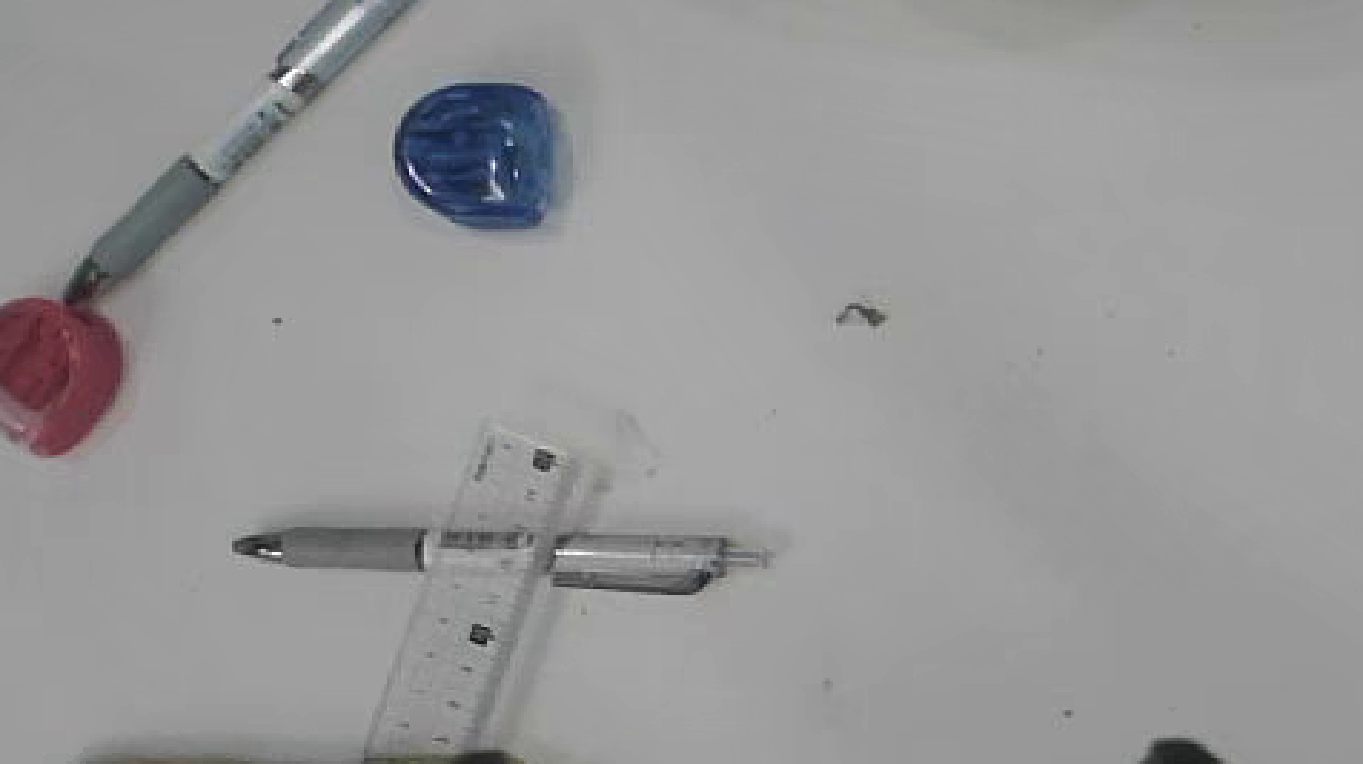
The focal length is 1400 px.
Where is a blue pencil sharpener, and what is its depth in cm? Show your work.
Position in the image: (473, 147)
Edge pixels: (396, 155), (554, 155)
Size in pixels = 554 − 396 = 158 px
Real size ≈ 4.2 cm
Depth = focal length × real size ÷ size in pixels = 1400 × 4.2 ÷ 158 = 37.2 cm
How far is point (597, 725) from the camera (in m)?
0.390
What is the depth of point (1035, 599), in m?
0.377
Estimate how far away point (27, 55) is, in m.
0.415
